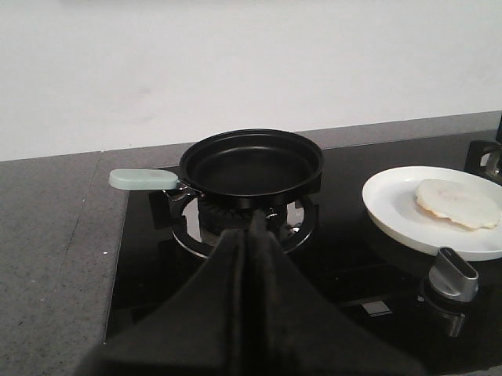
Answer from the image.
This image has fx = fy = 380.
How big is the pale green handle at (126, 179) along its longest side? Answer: 6.6 cm
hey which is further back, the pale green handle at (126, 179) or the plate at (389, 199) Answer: the plate
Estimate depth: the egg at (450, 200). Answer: 49.1 cm
